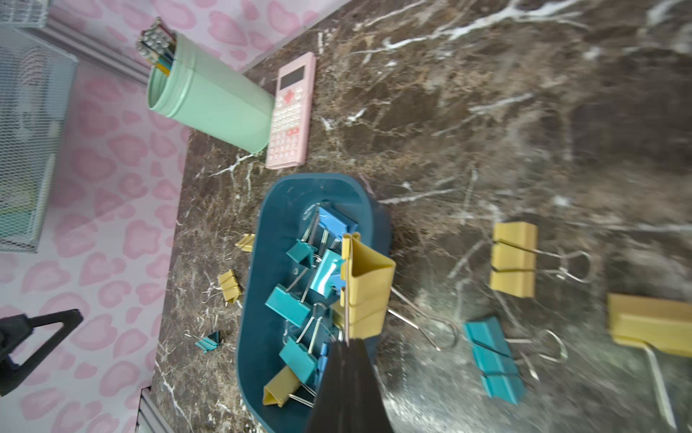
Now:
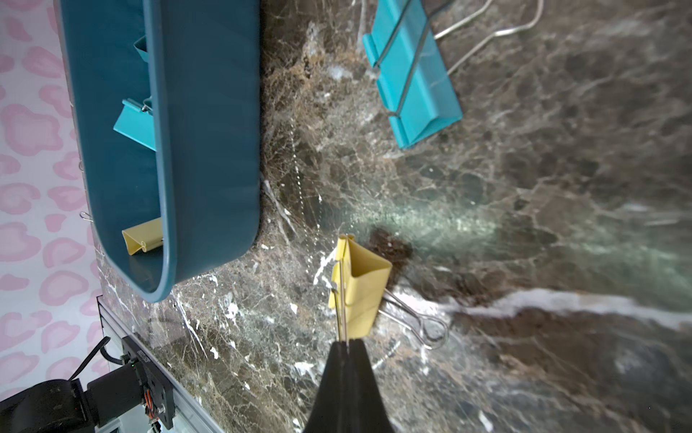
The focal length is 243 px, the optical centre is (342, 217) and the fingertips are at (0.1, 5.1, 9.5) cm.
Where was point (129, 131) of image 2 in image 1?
[275, 306]
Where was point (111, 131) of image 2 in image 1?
[262, 305]
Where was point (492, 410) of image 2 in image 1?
out of view
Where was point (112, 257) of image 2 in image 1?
[250, 402]
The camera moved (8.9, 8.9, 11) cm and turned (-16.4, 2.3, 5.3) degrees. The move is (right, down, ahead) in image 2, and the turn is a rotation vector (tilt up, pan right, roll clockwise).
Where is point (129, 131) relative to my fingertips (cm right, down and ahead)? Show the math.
Match in image 1: (275, 306)
Lens distortion: small
Without the rotation = (275, 306) rotated by (16.4, -2.3, -5.3) degrees = (274, 239)
Shift in x = 274 - 129 = 145 px
Pixels from centre = 274 - 342 = -68 px
Depth = (focal length × move right - pixels from centre × move ahead) / shift = (243 × 8.9 - (-68) × 11) / 145 = (2162.7 - (-748)) / 145 = 2910.7 / 145 = 20.1 cm
Right of the camera ≈ -17.8 cm
Down from the camera ≈ -6.6 cm
Offset = (right, down, depth) - fingertips = (-17.8, -6.6, 20.1) - (0.1, 5.1, 9.5) = (-17.9, -11.7, 10.6) cm
Is that point where the fingertips would close? no
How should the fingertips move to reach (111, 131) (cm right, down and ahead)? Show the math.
Match in image 1: (262, 305)
Lens distortion: small
Without the rotation = (262, 305) rotated by (16.4, -2.3, -5.3) degrees = (261, 240)
Shift in x = 261 - 111 = 150 px
Pixels from centre = 261 - 342 = -81 px
Depth = (focal length × move right - pixels from centre × move ahead) / shift = (243 × 8.9 - (-81) × 11) / 150 = (2162.7 - (-891)) / 150 = 3053.7 / 150 = 20.4 cm
Right of the camera ≈ -19.5 cm
Down from the camera ≈ -6.7 cm
Offset = (right, down, depth) - fingertips = (-19.5, -6.7, 20.4) - (0.1, 5.1, 9.5) = (-19.6, -11.8, 10.9) cm
Is that point where the fingertips would close? no
